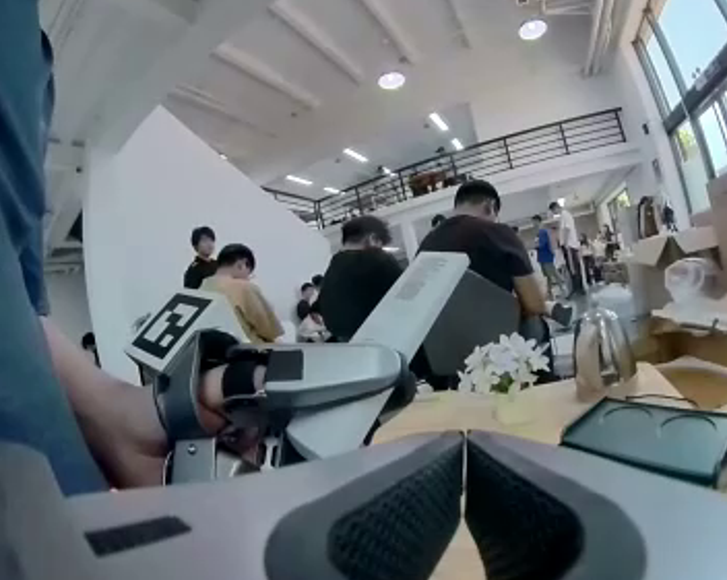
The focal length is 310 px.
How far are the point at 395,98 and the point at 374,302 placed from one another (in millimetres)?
6987

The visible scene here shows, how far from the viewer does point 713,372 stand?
871 mm

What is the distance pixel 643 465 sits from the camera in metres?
0.265

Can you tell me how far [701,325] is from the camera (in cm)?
96.9

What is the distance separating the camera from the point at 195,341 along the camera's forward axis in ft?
0.671

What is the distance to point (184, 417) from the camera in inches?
7.32

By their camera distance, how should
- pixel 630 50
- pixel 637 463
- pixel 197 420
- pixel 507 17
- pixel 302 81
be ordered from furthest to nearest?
1. pixel 302 81
2. pixel 507 17
3. pixel 630 50
4. pixel 637 463
5. pixel 197 420

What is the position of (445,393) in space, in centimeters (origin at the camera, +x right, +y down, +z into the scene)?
(25.1, 33.8, 96.3)

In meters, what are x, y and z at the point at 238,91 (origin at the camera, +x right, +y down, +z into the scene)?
(-2.960, -4.227, 6.354)

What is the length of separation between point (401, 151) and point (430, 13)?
3.237 meters

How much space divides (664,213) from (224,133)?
9.504 metres

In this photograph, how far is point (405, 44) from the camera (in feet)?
18.861

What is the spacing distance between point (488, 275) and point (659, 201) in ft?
17.789

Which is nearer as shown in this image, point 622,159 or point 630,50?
point 630,50

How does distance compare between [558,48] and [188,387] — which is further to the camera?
[558,48]

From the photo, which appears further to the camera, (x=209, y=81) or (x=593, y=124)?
(x=209, y=81)

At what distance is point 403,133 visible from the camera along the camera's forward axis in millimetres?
7159

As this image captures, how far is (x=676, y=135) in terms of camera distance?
312.2cm

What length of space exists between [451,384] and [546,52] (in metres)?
7.893

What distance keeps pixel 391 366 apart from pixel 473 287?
35.42 inches

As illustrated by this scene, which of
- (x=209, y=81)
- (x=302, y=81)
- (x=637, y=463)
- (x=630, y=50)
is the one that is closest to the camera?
(x=637, y=463)

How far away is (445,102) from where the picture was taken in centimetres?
631.6

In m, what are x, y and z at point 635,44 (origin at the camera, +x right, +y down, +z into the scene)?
(4.643, -4.741, 3.374)
